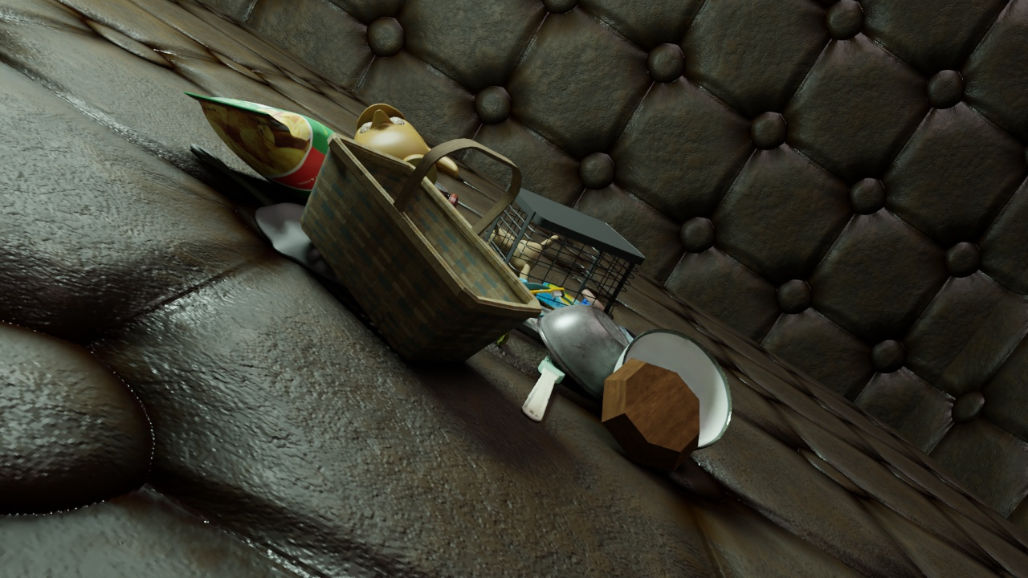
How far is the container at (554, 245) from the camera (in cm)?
118.6
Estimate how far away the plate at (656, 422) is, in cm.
82.4
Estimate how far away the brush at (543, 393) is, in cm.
83.6
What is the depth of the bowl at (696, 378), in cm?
90.1
